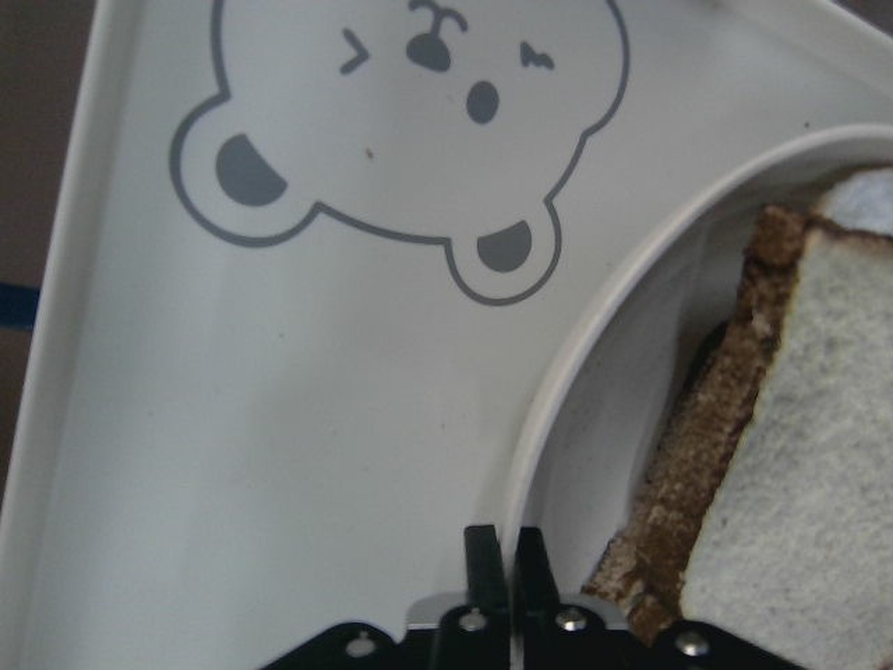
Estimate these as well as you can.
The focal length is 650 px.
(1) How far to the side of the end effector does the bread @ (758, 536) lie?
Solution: It comes to 65 millimetres right.
